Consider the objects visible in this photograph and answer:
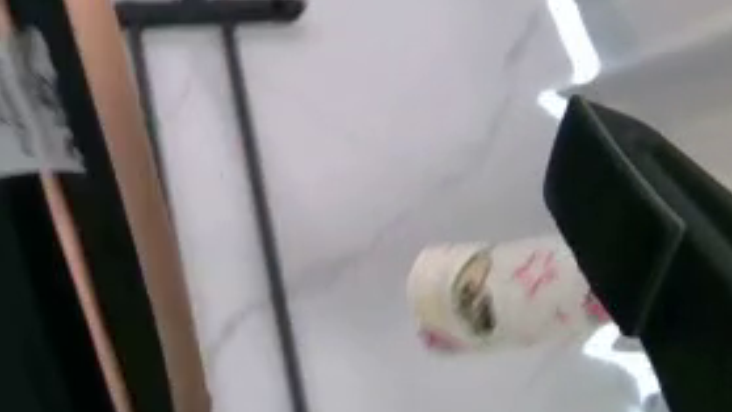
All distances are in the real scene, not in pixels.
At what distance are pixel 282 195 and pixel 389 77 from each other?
257 millimetres

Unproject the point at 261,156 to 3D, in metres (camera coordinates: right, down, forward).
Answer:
(-0.150, -0.070, 1.198)

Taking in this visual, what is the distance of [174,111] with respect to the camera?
3.737 feet

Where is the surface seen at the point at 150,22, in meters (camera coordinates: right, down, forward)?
(-0.292, -0.251, 1.120)

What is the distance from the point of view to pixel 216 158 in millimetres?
1163

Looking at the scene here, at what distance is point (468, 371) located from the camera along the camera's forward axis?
4.331ft

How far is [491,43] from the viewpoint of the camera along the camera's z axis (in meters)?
1.402

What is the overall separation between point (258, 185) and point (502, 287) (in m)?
0.750

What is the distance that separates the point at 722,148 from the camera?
1353mm

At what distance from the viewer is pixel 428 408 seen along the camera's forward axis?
1.278 m

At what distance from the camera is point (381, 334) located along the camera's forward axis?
1257 mm

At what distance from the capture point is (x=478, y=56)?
1.388m

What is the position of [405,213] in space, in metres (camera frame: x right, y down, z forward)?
(0.051, 0.010, 1.296)

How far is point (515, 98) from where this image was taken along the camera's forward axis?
4.624ft
